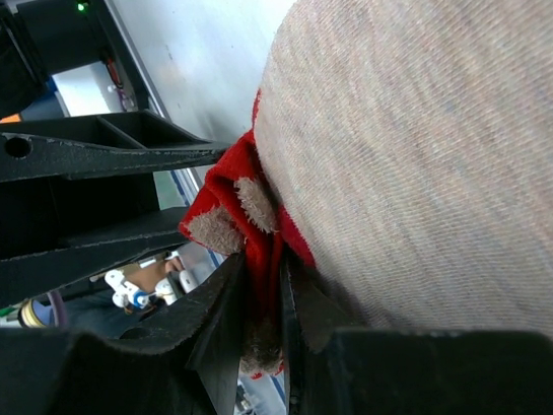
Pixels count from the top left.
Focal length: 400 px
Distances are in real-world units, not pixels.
Measured point to point, the point at (299,289) and the point at (156,233) are 7.5 centimetres apart.
Between the point at (232,14) and the point at (299,289), the one that comes first in depth is the point at (299,289).
Given the point at (362,205) and the point at (176,43), the farther one from the lens is the point at (176,43).
The point at (157,1) lies at roughly 20.8 centimetres from the camera.
In camera coordinates, the point at (470,264) has a depth of 6.9 centimetres.
The point at (156,233) is at a depth of 15.4 centimetres.
